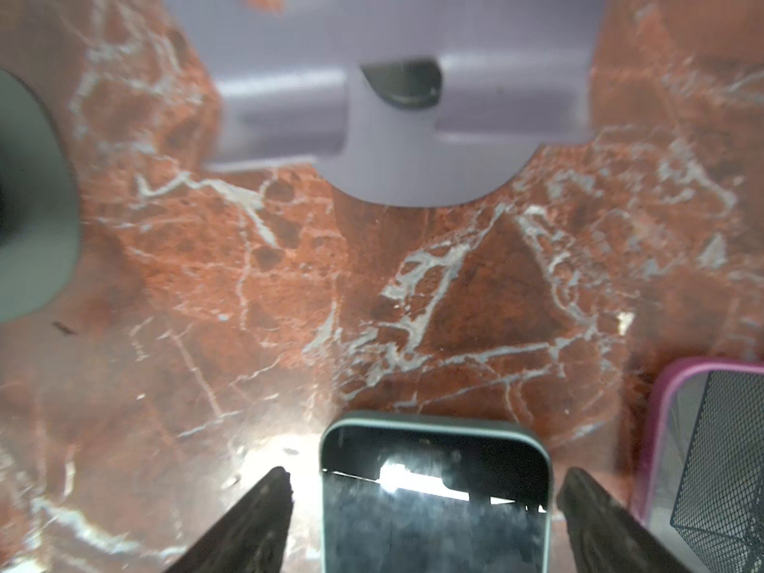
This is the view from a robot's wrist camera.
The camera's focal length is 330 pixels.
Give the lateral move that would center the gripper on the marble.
5.3 cm to the left
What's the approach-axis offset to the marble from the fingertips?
3.6 cm
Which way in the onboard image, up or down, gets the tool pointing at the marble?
Up
